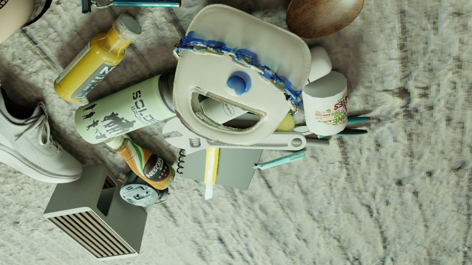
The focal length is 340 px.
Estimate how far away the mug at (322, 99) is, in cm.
60.6
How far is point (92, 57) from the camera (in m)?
0.524
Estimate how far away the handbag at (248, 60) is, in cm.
50.1
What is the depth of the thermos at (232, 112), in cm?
57.5
